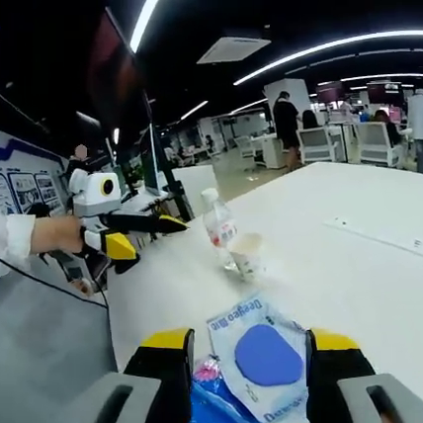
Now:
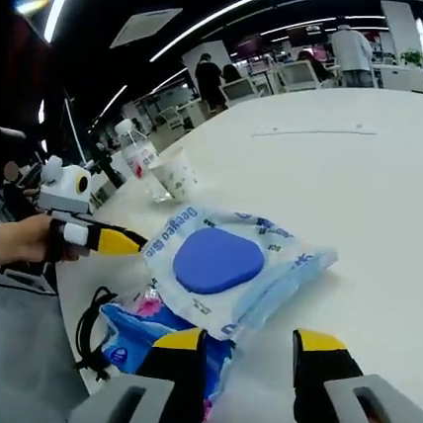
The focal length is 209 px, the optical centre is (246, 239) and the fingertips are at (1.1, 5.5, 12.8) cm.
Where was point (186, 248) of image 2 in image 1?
[247, 338]
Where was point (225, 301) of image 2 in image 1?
[270, 395]
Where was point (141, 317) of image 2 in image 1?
[204, 386]
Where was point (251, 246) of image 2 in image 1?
[296, 357]
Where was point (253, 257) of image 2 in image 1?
[296, 367]
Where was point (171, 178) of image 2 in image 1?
[245, 264]
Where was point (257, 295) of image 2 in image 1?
[292, 398]
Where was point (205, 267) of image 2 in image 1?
[259, 361]
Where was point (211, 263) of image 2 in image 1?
[266, 362]
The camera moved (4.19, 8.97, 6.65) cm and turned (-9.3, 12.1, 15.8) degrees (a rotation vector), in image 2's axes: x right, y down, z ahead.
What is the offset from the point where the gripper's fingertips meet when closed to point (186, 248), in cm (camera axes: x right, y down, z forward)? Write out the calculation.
Same point in image 1: (247, 338)
Lens distortion: too large to triangulate
Depth by eye ≈ 22.7 cm
Right of the camera ≈ -6.8 cm
Down from the camera ≈ 1.0 cm
From the fingertips = (right, down, depth) - fingertips = (-6.8, 1.0, 22.7) - (1.1, 5.5, 12.8) = (-7.9, -4.5, 9.9) cm
Between the fingers? no
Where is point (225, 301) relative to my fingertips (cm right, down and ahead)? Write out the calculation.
Same point in image 1: (270, 395)
Lens distortion: too large to triangulate
Depth by eye ≈ 15.3 cm
Right of the camera ≈ -1.6 cm
Down from the camera ≈ 4.7 cm
From the fingertips = (right, down, depth) - fingertips = (-1.6, 4.7, 15.3) - (1.1, 5.5, 12.8) = (-2.7, -0.8, 2.5) cm
Between the fingers? no
